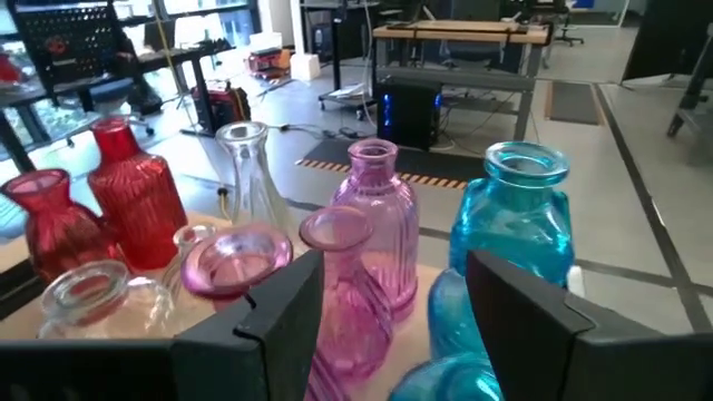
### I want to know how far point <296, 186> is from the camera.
About 2.44 meters

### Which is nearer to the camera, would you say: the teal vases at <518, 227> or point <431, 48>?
The teal vases at <518, 227>

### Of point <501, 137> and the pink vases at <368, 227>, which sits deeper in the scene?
Point <501, 137>

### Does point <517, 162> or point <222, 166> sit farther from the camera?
Point <222, 166>

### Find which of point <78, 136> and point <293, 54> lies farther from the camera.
Point <293, 54>

